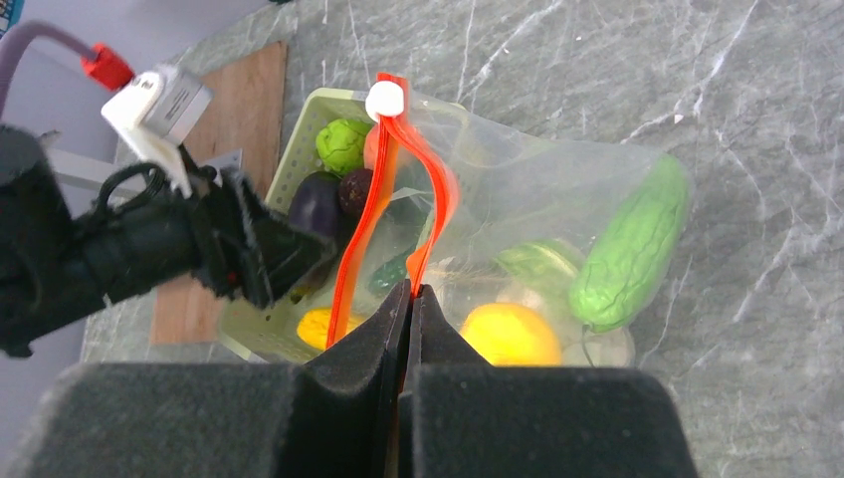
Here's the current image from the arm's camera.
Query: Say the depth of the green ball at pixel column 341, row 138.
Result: 18.4 inches
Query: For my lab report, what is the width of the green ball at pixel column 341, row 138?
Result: 2.2 inches
